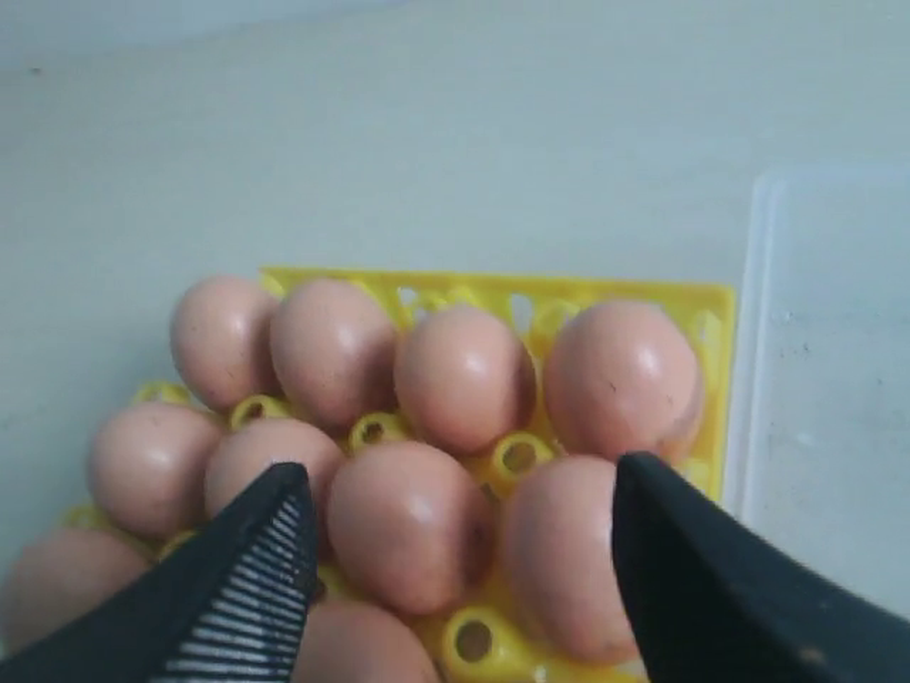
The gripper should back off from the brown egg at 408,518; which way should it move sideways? right
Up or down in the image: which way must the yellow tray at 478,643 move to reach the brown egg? up
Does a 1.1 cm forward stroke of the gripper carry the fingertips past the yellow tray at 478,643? Nope
